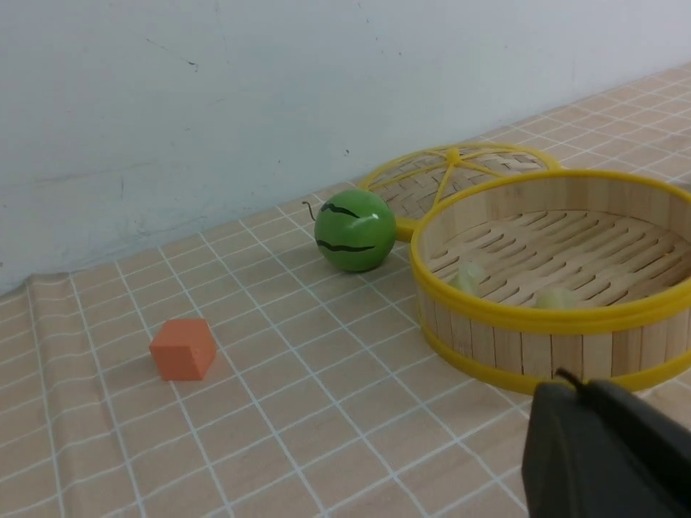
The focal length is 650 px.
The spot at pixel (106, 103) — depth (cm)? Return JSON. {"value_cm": 66.2}
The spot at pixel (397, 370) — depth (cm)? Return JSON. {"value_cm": 48.1}
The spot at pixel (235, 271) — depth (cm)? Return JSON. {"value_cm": 65.4}
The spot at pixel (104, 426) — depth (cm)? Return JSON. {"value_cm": 47.8}
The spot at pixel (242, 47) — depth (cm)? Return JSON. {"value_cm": 69.7}
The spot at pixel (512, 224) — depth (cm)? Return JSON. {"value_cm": 57.9}
